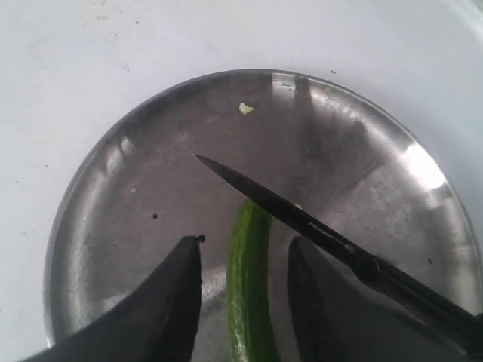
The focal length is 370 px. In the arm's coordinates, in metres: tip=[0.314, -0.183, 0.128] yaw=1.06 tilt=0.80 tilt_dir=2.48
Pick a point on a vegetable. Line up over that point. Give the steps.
Vegetable: at (249, 295)
Spot straight below the gripper: (214, 296)
Gap right in the picture ≈ 0.017 m
Gap up in the picture ≈ -0.001 m
Picture right, in the arm's axes = (cos(yaw), sin(yaw)) = (cos(1.06), sin(1.06)) = (0.489, 0.872)
Picture up, in the arm's axes = (-sin(yaw), cos(yaw)) = (-0.872, 0.489)
Move = gap right × picture right + gap up × picture up = 0.017 × (0.489, 0.872) + (-0.001) × (-0.872, 0.489) = (0.009, 0.014) m
Goal = tip + move = (0.314, -0.183) + (0.009, 0.014) = (0.323, -0.169) m
Distance to move = √(0.009² + 0.014²) = 0.017 m
Lined up to begin with (within 0.02 m)? 0.017 < 0.02, so yes
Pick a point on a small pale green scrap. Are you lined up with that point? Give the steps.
Small pale green scrap: at (245, 109)
Spot straight below the gripper: (214, 296)
Gap right in the picture ≈ 0.018 m
Gap up in the picture ≈ 0.131 m
Picture right, in the arm's axes = (cos(yaw), sin(yaw)) = (cos(1.06), sin(1.06)) = (0.489, 0.872)
Picture up, in the arm's axes = (-sin(yaw), cos(yaw)) = (-0.872, 0.489)
Move = gap right × picture right + gap up × picture up = 0.018 × (0.489, 0.872) + 0.131 × (-0.872, 0.489) = (-0.105, 0.080) m
Goal = tip + move = (0.314, -0.183) + (-0.105, 0.080) = (0.209, -0.103) m
Distance to move = √((-0.105)² + 0.080²) = 0.132 m
Lined up (within 0.02 m)? 0.132 ≥ 0.02, so no
